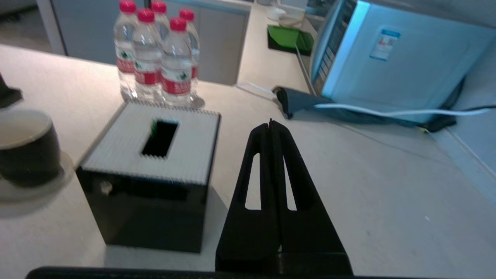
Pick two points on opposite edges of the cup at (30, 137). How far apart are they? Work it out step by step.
Actual span ≈ 11.6 cm
Endpoints: (30, 109), (30, 186)
Span in pixels = 186 - 109 = 77 px
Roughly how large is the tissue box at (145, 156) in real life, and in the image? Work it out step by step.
Actual span ≈ 19.3 cm
Endpoints: (134, 246), (153, 104)
Span in pixels = √((153 - 134)² + (246 - 104)²) = 143 px
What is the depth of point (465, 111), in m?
0.641
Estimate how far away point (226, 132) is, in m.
0.568
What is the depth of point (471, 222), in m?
0.494
